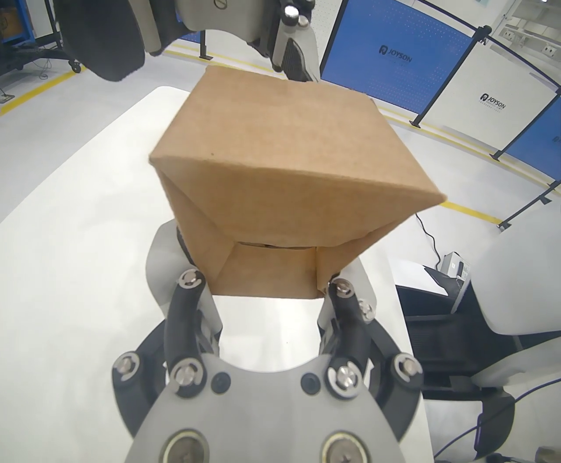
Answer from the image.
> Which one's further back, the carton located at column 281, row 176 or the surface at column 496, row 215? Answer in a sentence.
Of the carton located at column 281, row 176 and the surface at column 496, row 215, the one sitting further away is the surface at column 496, row 215.
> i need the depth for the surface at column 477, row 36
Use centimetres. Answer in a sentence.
In this image, the depth of the surface at column 477, row 36 is roughly 192.7 cm.
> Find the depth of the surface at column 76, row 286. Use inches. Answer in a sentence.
Relative to the camera, the surface at column 76, row 286 sits at a depth of 9.1 in.
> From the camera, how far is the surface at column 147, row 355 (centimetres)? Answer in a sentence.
The estimated depth of the surface at column 147, row 355 from the camera is 7.5 cm.
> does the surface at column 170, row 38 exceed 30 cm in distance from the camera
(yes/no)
No
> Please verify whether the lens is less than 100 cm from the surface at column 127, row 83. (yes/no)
No
